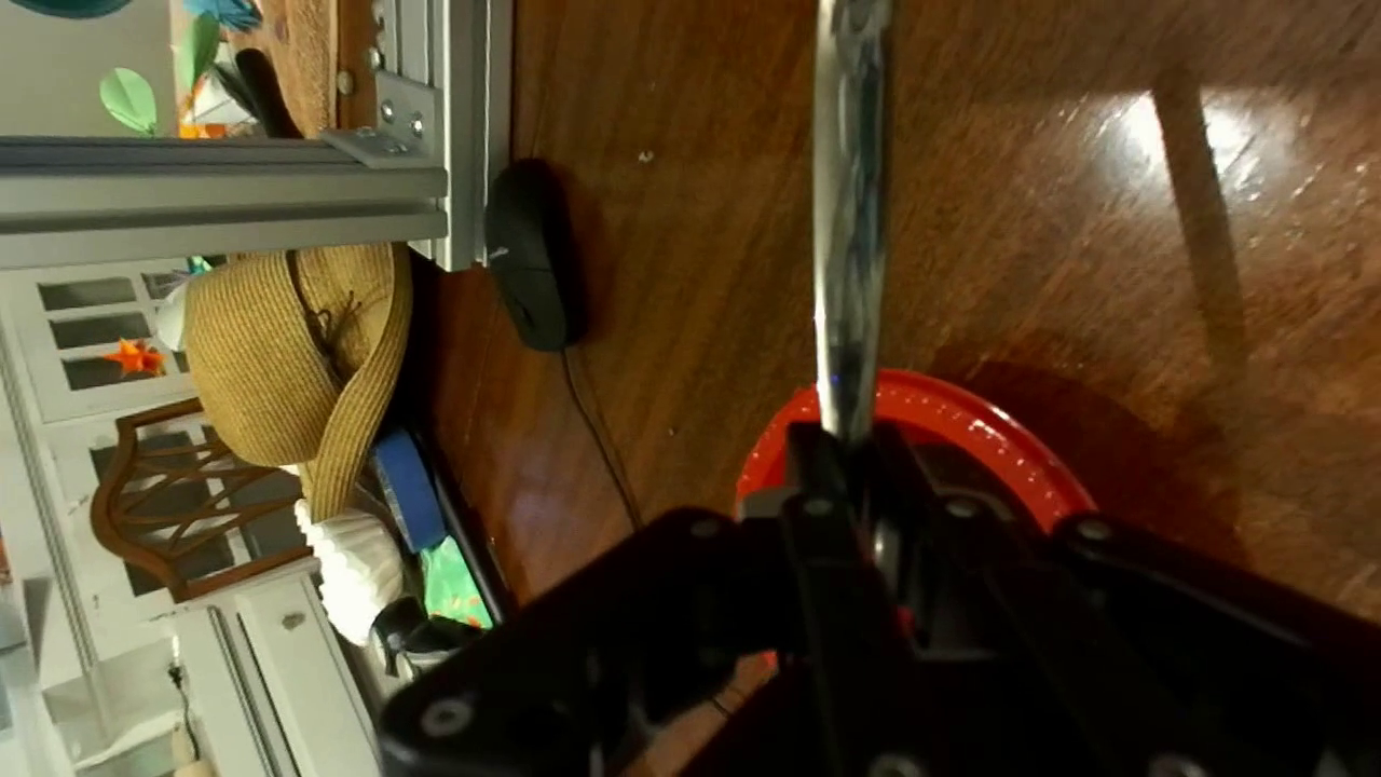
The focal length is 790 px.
The physical width of the black mouse comes out to 5 cm.
Along its longest axis, the black mouse measures 10 cm.
Comparing the straw hat with the black mouse, the nearer to the camera is the black mouse.
The direct distance between the black mouse at (x=534, y=268) and the straw hat at (x=299, y=314) works out to 24 cm.
